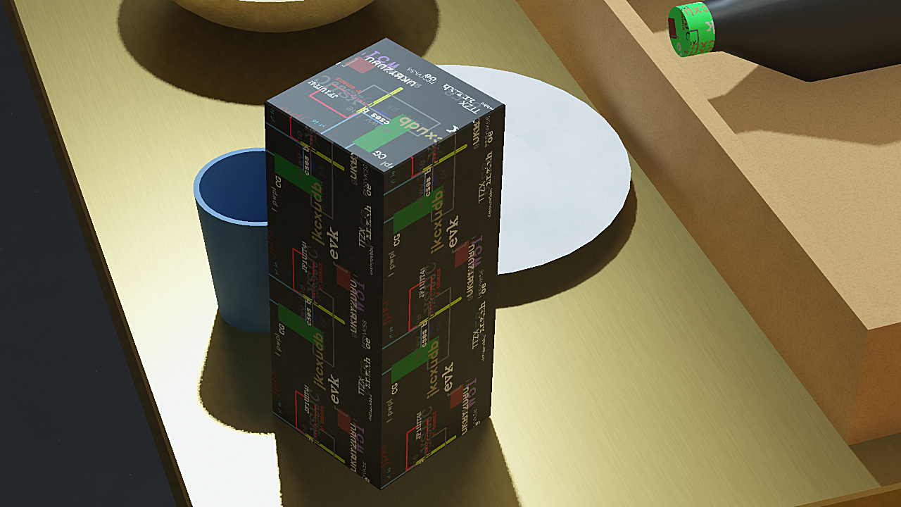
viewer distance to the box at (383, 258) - 1050 millimeters.
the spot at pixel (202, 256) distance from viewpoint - 1279 millimeters.
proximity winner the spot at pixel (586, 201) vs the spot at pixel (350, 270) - The spot at pixel (350, 270).
